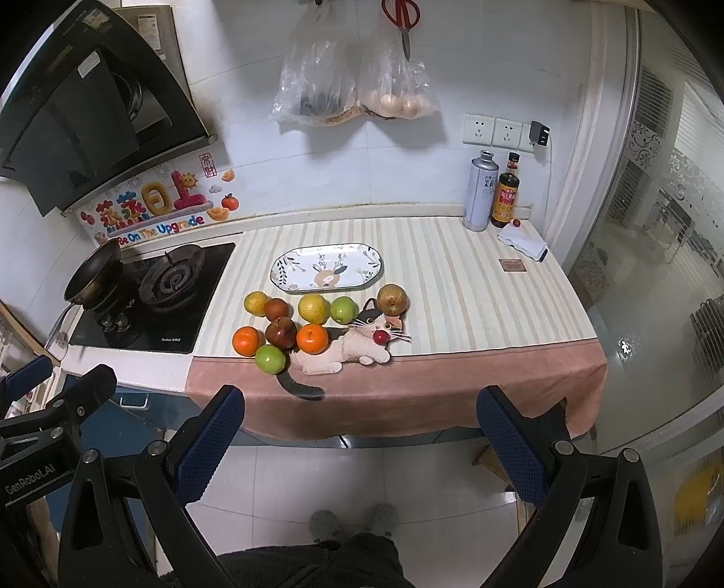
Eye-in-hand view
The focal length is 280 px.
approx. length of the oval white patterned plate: 28.6 centimetres.
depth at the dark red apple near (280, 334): 53.8 centimetres.
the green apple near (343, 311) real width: 5.7 centimetres.
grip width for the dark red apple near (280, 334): 6.3 centimetres.
